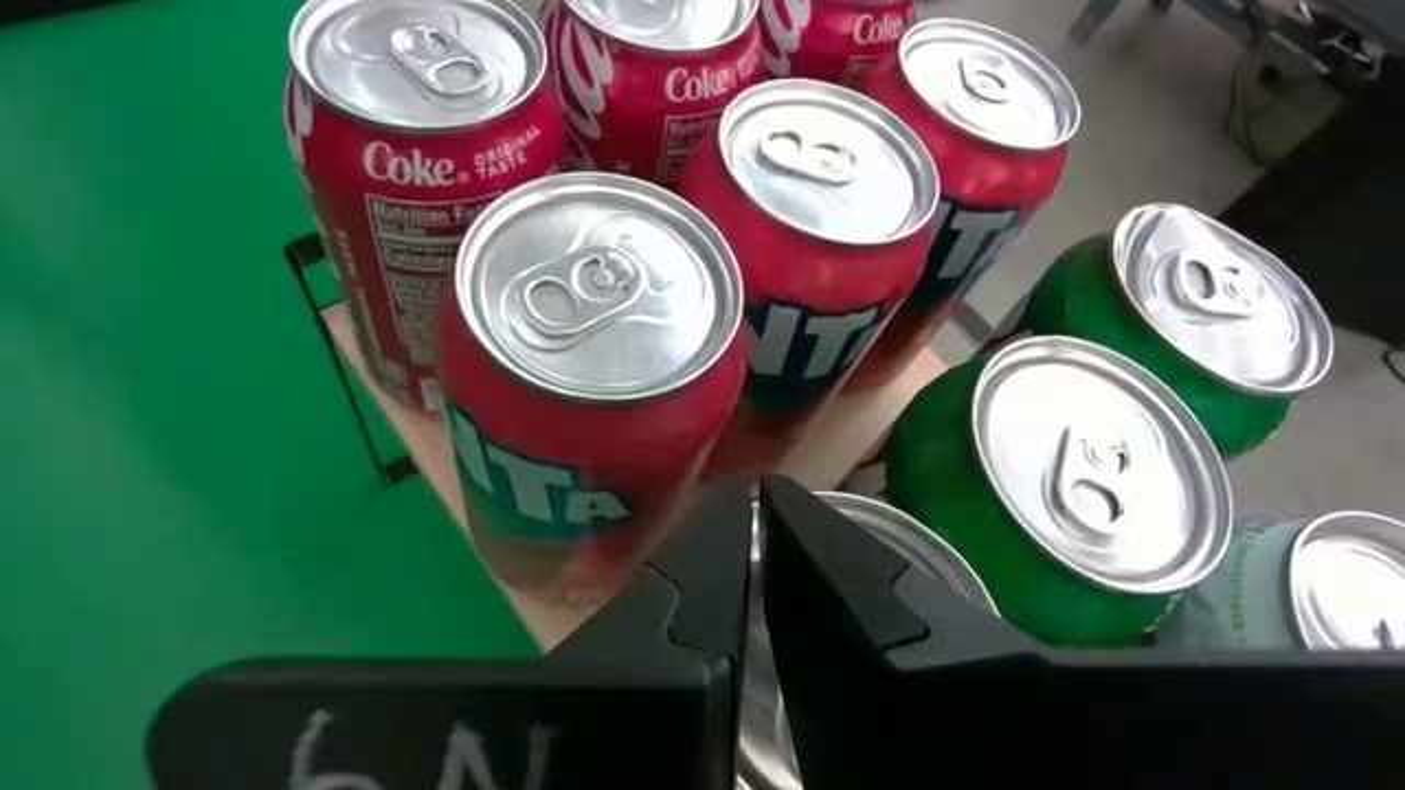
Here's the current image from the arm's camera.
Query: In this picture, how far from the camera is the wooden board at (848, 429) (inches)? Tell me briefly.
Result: Around 10.5 inches.
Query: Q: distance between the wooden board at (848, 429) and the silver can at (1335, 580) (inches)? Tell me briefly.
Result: That's roughly 5.9 inches.
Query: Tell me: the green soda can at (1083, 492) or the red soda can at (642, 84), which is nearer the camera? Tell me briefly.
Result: The green soda can, I think.
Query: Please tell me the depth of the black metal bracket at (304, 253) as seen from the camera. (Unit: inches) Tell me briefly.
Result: The depth is 8.9 inches.
